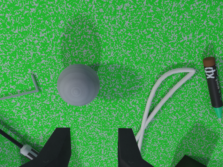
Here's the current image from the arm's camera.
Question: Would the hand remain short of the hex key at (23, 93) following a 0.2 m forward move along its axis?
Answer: No

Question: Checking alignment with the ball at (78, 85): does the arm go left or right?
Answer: That's left.

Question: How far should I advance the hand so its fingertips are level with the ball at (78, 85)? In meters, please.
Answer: I'd say 0.062 m.

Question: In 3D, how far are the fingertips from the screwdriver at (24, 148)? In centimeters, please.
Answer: Distance is 15.3 cm.

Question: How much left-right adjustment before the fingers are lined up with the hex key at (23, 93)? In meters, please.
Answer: From here, 0.092 m to the left.

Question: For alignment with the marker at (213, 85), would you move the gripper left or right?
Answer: I'm going with right.

